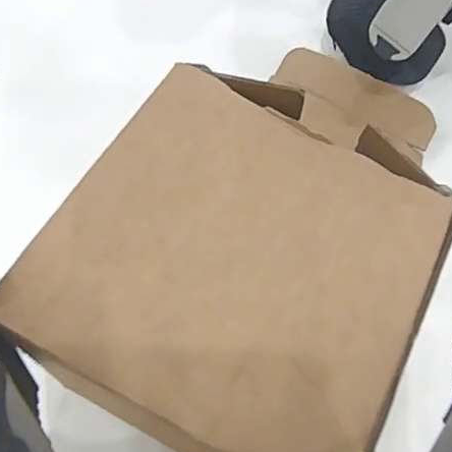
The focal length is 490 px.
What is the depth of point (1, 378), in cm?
8.0
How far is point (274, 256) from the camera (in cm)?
10.8
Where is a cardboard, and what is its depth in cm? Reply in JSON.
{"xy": [232, 285], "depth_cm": 10.4}
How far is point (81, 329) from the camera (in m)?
0.10
